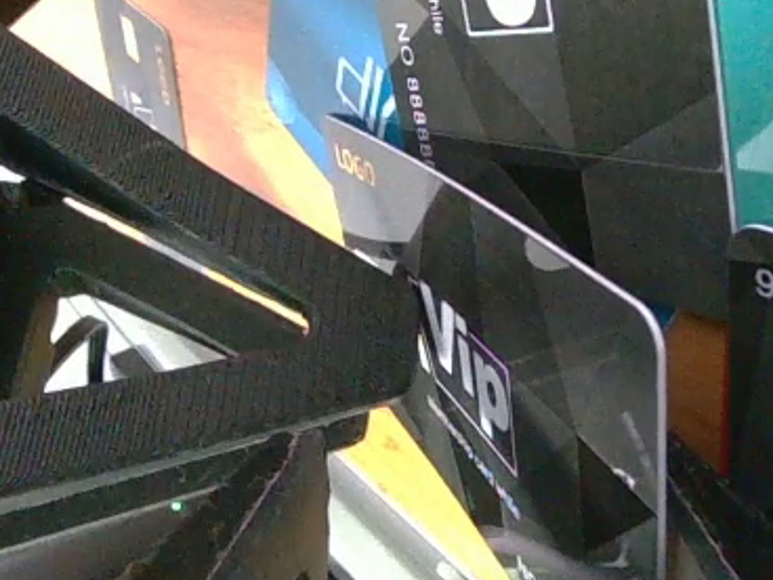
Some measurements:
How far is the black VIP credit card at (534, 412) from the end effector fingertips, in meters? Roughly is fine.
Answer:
Roughly 0.01 m
